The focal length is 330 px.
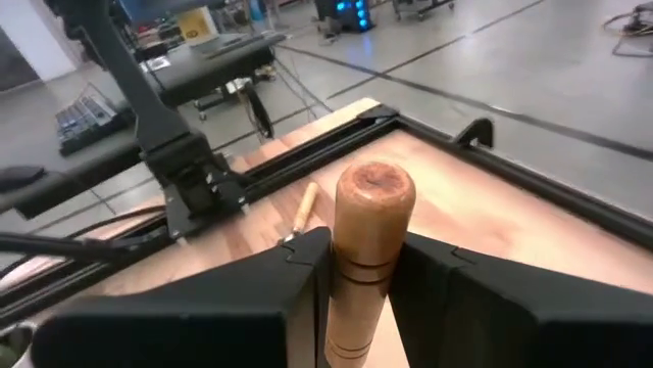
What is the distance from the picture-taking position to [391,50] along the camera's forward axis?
12.323 feet

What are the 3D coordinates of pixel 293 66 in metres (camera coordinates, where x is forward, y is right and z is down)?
(4.202, -0.416, -1.501)

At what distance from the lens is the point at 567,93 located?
7.218 feet

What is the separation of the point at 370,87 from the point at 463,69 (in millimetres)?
823

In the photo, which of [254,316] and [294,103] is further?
[294,103]

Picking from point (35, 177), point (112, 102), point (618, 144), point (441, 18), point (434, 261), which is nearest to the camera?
point (434, 261)

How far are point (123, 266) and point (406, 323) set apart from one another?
527 millimetres

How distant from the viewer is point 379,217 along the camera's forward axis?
8.0 cm

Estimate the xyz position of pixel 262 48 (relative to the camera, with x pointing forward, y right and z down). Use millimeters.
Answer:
(879, -169, -363)

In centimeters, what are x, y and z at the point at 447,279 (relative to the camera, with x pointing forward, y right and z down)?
(6.5, 2.4, 1.9)

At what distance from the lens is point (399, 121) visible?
1.987ft

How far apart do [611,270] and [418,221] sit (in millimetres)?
191

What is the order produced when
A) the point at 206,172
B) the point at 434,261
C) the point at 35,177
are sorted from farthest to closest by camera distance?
the point at 35,177
the point at 206,172
the point at 434,261

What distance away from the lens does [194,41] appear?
1.089 m

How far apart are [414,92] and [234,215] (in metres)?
2.549

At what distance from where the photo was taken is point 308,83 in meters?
3.590

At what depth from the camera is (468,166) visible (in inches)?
18.89

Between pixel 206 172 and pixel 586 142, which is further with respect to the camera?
pixel 586 142

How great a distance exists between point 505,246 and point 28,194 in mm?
838

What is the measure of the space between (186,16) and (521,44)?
10.025 ft

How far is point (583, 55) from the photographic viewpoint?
253.9 centimetres

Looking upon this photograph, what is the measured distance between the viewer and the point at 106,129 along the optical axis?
0.802 meters
